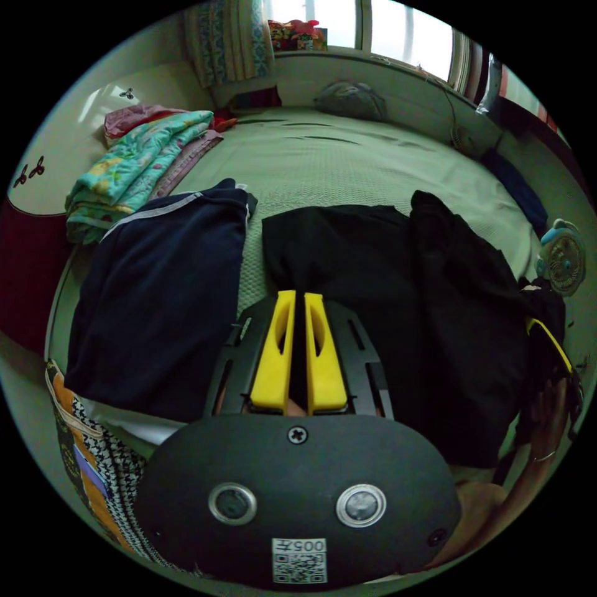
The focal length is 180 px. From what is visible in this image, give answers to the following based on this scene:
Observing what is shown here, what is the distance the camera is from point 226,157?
0.387m

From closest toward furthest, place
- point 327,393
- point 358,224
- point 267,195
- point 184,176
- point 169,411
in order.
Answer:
point 327,393
point 169,411
point 358,224
point 267,195
point 184,176

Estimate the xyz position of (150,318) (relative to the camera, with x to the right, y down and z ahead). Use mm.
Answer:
(-159, 17, 144)

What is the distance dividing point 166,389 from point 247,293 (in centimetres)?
14.6

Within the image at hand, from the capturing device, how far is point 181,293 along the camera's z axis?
0.511 feet

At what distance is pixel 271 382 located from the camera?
2.70 inches

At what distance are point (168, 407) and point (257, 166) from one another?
19.35 inches

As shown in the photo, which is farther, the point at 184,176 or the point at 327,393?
the point at 184,176

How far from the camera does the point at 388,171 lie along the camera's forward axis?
33.2 centimetres

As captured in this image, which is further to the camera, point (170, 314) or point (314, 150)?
point (314, 150)

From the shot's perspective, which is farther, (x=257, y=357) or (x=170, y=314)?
(x=170, y=314)

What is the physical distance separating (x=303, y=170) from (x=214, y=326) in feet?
1.217

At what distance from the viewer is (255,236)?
24.5 centimetres

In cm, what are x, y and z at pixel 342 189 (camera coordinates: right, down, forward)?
(8.1, -21.8, 29.0)

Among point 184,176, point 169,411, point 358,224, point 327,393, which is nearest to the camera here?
point 327,393

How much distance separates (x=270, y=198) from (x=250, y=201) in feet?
0.176

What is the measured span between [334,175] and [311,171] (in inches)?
2.02

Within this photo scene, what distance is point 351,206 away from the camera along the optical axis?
271 mm

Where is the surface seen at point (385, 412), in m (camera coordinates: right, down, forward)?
(0.034, 0.044, 0.058)

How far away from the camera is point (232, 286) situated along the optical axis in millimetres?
173

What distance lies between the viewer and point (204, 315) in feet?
0.515

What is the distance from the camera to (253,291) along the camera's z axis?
213 mm

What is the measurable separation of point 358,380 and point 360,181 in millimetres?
386
